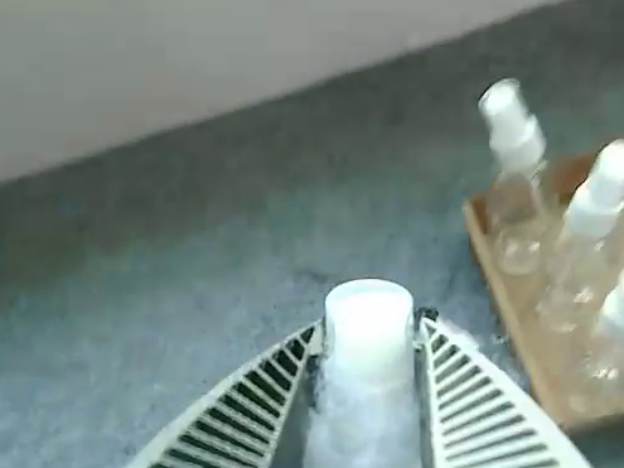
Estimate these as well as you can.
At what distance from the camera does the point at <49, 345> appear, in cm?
It's 47.9 centimeters away.
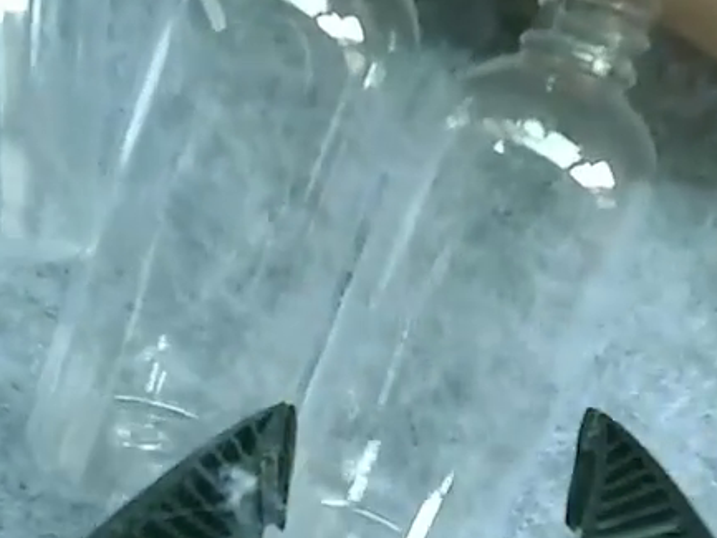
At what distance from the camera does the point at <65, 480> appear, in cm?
It's 15.8 centimeters away.
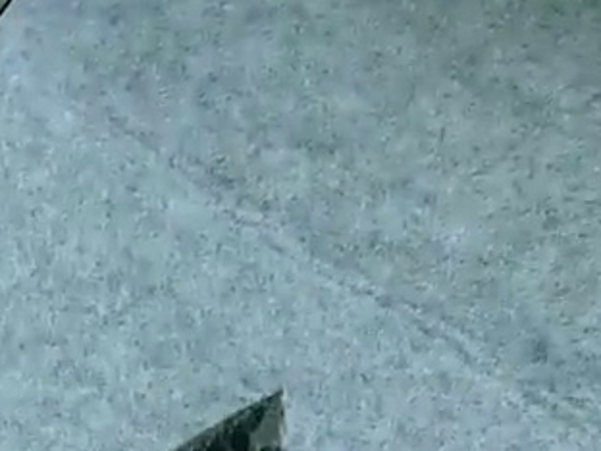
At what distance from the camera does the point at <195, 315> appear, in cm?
It's 30.9 centimeters away.
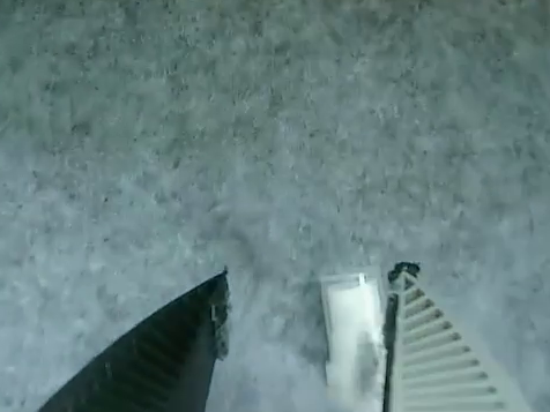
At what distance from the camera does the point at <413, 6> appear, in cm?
It's 16.8 centimeters away.
